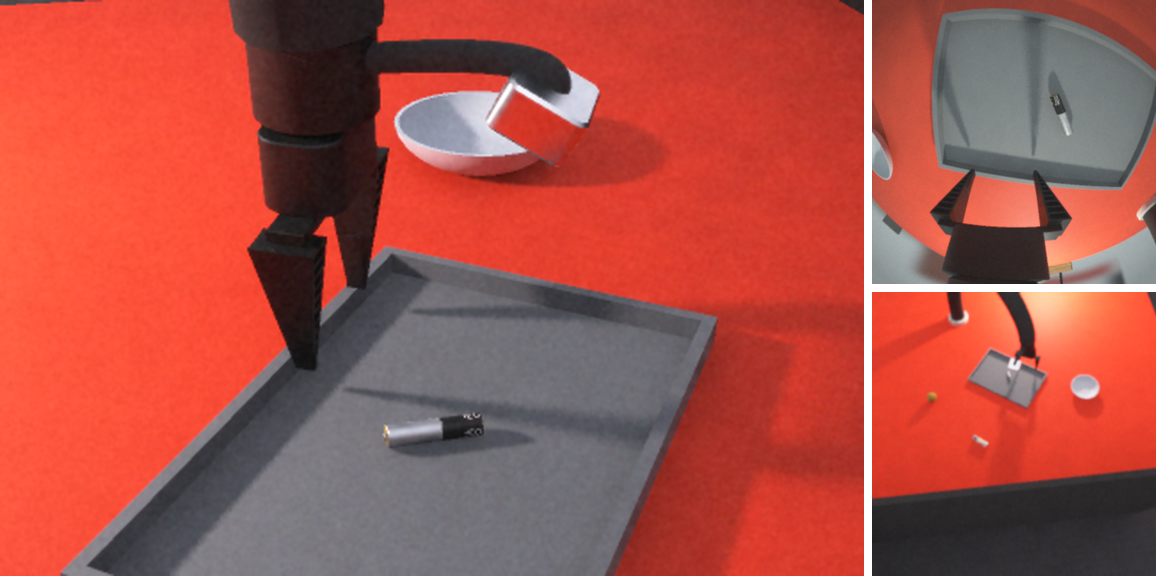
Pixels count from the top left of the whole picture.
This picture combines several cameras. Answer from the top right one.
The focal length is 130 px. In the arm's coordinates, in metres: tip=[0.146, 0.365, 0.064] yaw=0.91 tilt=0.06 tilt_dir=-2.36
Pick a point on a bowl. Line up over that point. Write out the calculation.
Bowl: pixel (876, 152)
Where the gripper would land: (1005, 166)
Error right in the picture ≈ -0.286 m
Error up in the picture ≈ 0.001 m
Picture right, in the arm's axes = (cos(yaw), sin(yaw)) = (cos(0.91), sin(0.91)) = (0.614, 0.790)
Picture up, in the arm's axes = (-sin(yaw), cos(yaw)) = (-0.790, 0.614)
Move = error right × picture right + error up × picture up = -0.286 × (0.614, 0.790) + 0.001 × (-0.790, 0.614) = (-0.176, -0.225) m
Target = tip + move = (0.146, 0.365) + (-0.176, -0.225) = (-0.030, 0.140) m
Length of the move = √((-0.176)² + (-0.225)²) = 0.286 m
Lined up already (within 0.02 m)? 0.286 ≥ 0.02, so no
